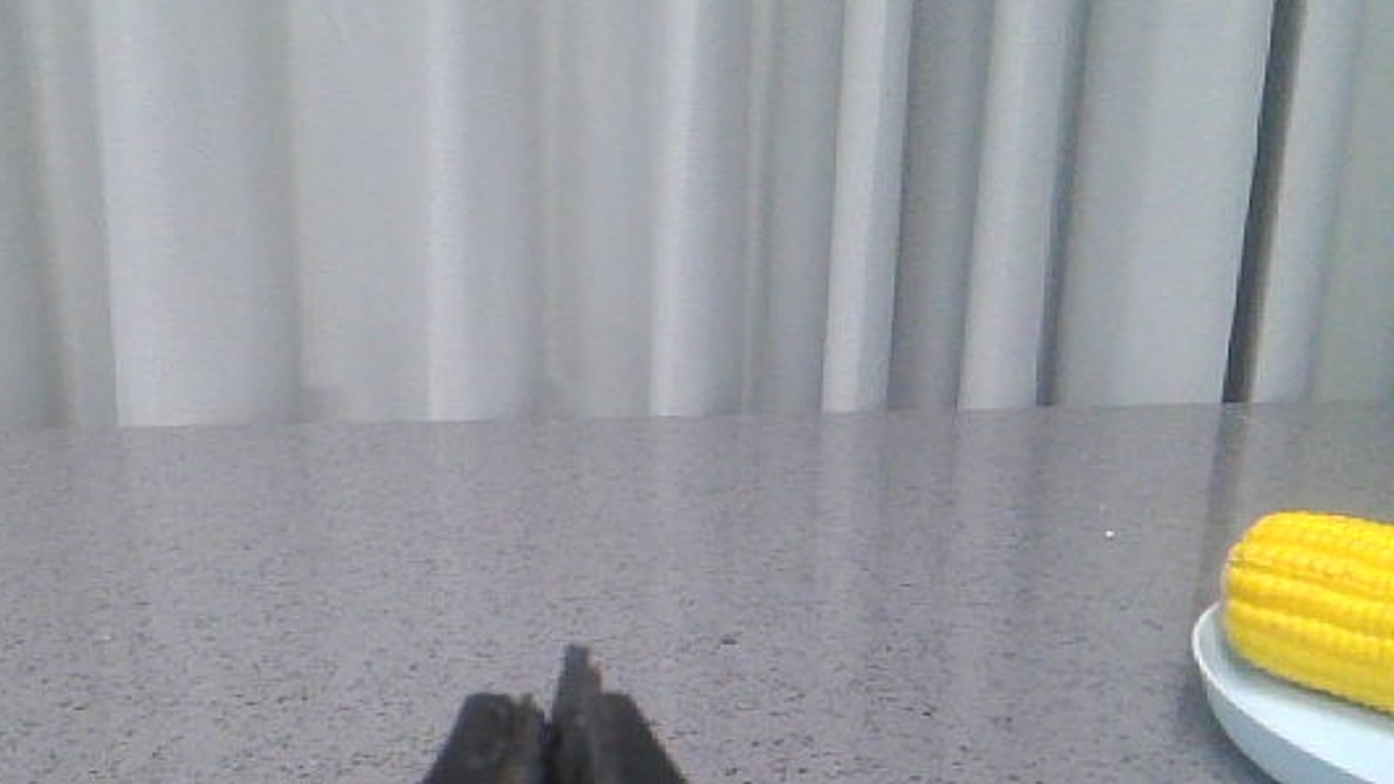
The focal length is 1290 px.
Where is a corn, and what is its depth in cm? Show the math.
Pixel: (1308, 577)
Edge pixels: (1308, 514), (1308, 685)
Apparent size = 685 - 514 = 171 px
True size ≈ 5.0 cm
Distance = focal length * true size / apparent size = 1290 * 5.0 / 171 = 37.7 cm
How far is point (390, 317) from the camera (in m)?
0.758
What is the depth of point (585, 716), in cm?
11.3
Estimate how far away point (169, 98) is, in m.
0.701
